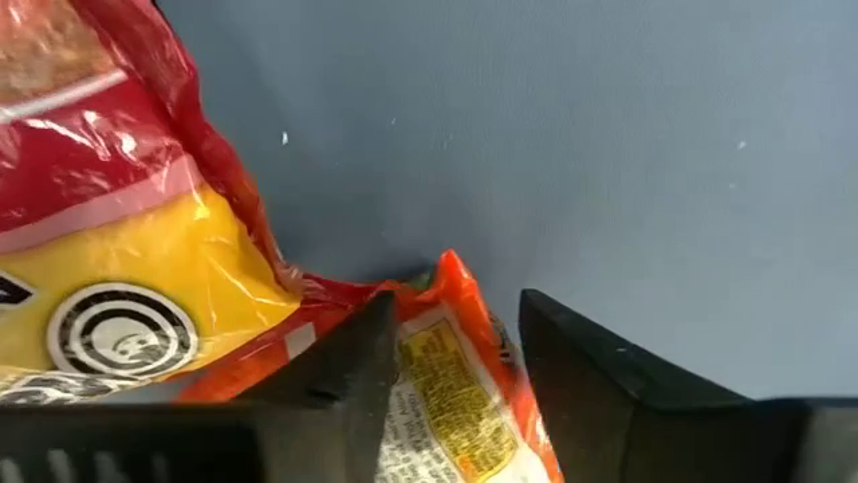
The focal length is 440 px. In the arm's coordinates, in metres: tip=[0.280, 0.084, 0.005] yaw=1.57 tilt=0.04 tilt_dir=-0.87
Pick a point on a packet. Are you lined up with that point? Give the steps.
Packet: at (465, 435)
Spot straight below the gripper: (470, 315)
Offset right in the picture ≈ -0.002 m
Offset up in the picture ≈ -0.009 m
Picture right, in the arm's axes = (cos(yaw), sin(yaw)) = (cos(1.57), sin(1.57)) = (0.001, 1.000)
Picture up, in the arm's axes = (-sin(yaw), cos(yaw)) = (-1.000, 0.001)
Move = offset right * picture right + offset up * picture up = -0.002 * (0.001, 1.000) + (-0.009) * (-1.000, 0.001) = (0.009, -0.002) m
New position = tip + move = (0.280, 0.084) + (0.009, -0.002) = (0.289, 0.082) m
Distance to move = sqrt(0.009^2 + (-0.002)^2) = 0.009 m
Lined up (within 0.02 m)? 0.009 < 0.02, so yes
